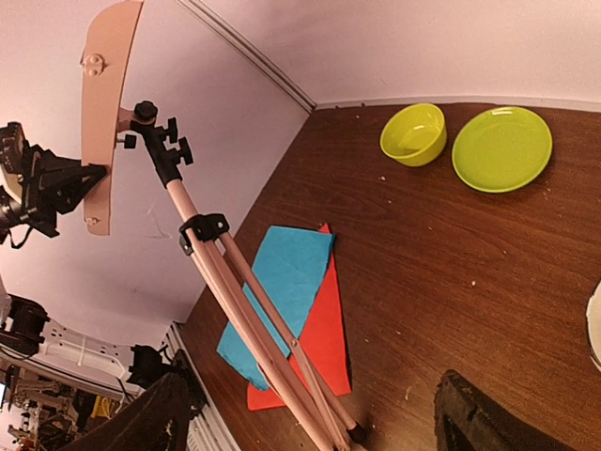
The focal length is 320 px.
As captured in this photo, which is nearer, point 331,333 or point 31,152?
point 31,152

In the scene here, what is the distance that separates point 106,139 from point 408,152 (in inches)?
17.13

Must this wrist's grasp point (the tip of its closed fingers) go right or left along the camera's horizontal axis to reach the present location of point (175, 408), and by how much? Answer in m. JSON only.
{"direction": "left", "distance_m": 0.042}

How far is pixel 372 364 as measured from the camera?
382 millimetres

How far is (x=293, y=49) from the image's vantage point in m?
0.670

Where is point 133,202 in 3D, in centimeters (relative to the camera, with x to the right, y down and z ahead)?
(-41.4, -5.0, 69.4)

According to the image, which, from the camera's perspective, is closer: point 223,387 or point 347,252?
point 347,252

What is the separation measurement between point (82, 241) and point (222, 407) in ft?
1.636

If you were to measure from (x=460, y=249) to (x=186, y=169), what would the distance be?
2.101 ft

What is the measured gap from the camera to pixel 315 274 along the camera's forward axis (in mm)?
530

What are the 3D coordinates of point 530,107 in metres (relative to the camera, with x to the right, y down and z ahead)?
(0.340, -0.175, 0.376)

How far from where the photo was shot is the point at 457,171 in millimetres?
407

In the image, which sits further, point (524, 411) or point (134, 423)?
point (524, 411)

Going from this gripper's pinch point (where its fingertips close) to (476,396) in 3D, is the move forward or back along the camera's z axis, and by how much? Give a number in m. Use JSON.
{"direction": "back", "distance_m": 0.024}

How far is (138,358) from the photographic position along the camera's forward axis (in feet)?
1.795

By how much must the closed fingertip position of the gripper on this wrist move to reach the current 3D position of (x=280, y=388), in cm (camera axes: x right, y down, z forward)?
(-2.6, 11.0, 19.6)

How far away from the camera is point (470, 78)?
1.480 ft

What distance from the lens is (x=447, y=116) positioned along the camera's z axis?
495mm

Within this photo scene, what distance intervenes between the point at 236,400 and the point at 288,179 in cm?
49.3

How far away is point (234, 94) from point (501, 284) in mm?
730

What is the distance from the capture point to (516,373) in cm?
25.6

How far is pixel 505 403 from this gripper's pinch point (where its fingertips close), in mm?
289

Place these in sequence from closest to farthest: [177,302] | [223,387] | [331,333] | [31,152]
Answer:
[31,152]
[331,333]
[223,387]
[177,302]

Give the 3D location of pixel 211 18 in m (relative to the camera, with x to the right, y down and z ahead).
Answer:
(-0.235, -0.514, 0.663)

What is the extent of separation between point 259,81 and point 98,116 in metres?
0.614

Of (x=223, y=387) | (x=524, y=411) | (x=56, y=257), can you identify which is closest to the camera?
(x=524, y=411)

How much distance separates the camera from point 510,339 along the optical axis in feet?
0.913
